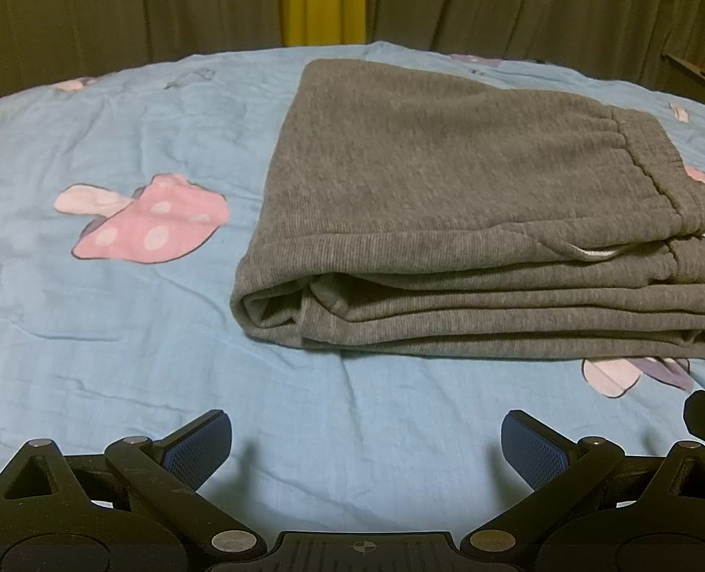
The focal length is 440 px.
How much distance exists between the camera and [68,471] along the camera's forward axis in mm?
71

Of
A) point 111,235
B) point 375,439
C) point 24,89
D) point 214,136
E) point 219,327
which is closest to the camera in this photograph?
point 375,439

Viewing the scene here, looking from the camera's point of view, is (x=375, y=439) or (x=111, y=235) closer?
(x=375, y=439)

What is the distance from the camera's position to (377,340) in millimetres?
211

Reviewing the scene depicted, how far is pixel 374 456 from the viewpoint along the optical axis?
0.609ft

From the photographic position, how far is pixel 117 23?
3.314ft

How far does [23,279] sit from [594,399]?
1.186 ft

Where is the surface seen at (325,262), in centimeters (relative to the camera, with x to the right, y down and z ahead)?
(-1.2, -1.0, 19.4)

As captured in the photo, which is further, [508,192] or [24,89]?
[24,89]

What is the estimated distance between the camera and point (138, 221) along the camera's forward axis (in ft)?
0.92

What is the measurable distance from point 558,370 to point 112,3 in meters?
1.42

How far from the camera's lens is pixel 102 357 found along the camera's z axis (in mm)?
210

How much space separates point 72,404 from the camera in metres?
0.19

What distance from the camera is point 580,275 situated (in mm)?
206

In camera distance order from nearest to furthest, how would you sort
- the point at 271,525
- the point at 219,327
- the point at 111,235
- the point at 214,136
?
the point at 271,525
the point at 219,327
the point at 111,235
the point at 214,136

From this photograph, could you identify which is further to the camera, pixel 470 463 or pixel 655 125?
pixel 655 125

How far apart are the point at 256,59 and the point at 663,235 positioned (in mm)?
505

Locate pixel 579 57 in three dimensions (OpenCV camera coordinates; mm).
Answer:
(723, -753, 1144)

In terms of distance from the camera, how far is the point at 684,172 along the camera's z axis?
25.7 cm

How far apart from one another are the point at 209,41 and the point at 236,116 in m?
0.93

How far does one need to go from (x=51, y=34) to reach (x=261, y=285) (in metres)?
1.47

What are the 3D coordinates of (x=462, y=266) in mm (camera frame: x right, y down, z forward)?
(50, -9, 197)

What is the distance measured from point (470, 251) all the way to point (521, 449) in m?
0.10
